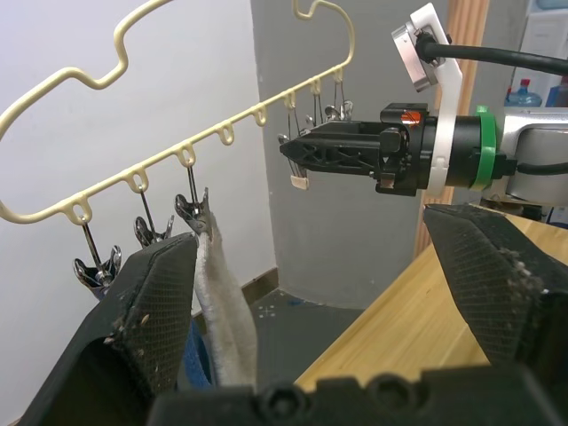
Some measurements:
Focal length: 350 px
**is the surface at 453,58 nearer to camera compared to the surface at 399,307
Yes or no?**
Yes

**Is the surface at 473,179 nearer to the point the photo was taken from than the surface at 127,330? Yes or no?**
No

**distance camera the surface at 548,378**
I'd estimate 62 mm.

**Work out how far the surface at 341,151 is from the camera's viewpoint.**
About 217 mm.

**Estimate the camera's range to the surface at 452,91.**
The surface at 452,91 sits about 200 mm away.

